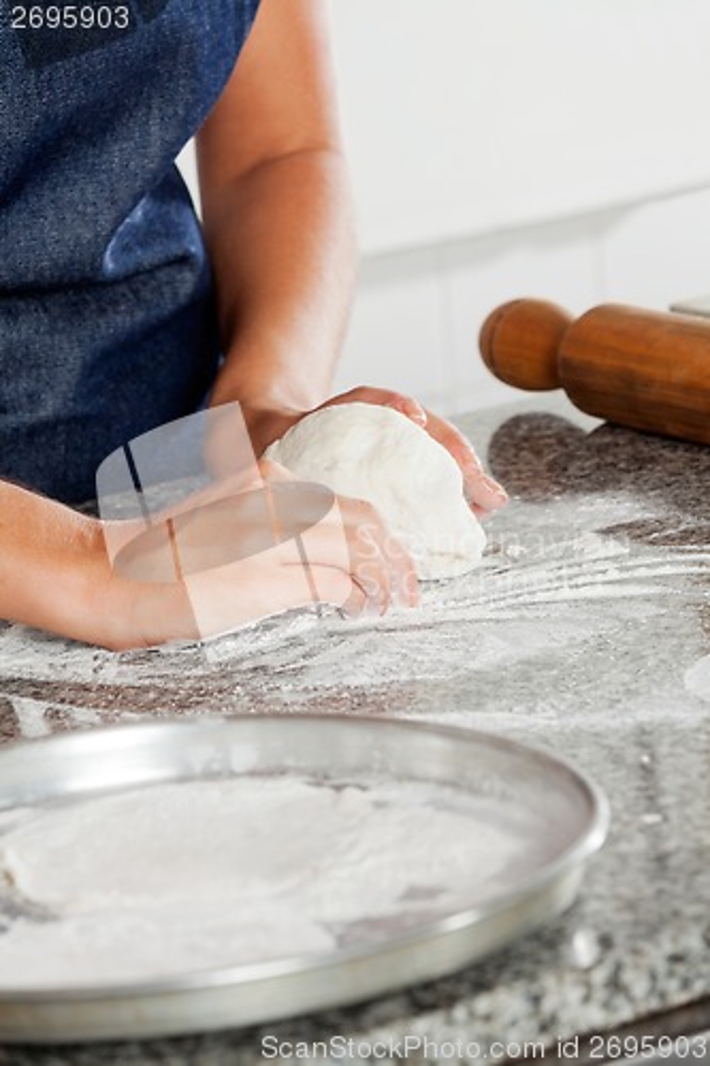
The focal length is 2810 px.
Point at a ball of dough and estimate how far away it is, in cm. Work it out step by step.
Pixel: (391, 480)
Endpoints: (308, 416), (482, 551)
Span in pixels = √((482 − 308)² + (551 − 416)²) = 220 px
Actual span ≈ 13.0 cm
Distance from the camera = focal length × actual span ÷ span in pixels = 2810 × 13.0 ÷ 220 = 166.0 cm
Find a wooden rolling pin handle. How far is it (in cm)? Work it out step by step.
Pixel: (525, 344)
Endpoints: (521, 386), (529, 301)
Span in pixels = √((529 − 521)² + (386 − 301)²) = 85 px
Actual span ≈ 5.9 cm
Distance from the camera = focal length × actual span ÷ span in pixels = 2810 × 5.9 ÷ 85 = 195.0 cm
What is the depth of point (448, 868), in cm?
117.0
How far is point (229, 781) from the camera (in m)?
1.27
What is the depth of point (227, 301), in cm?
195.0
